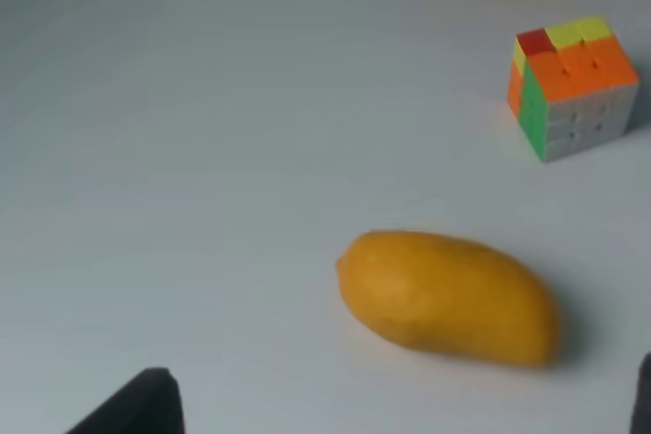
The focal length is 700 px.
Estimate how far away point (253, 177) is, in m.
0.443
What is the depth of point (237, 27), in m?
0.516
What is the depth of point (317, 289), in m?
0.398
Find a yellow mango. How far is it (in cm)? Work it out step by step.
Location: (433, 293)
Opposite edges: (339, 278), (558, 312)
Size in pixels = √((558 − 339)² + (312 − 278)²) = 222 px
Real size ≈ 11.1 cm
Distance from the camera = focal length × real size ÷ size in pixels = 700 × 11.1 ÷ 222 = 35.0 cm
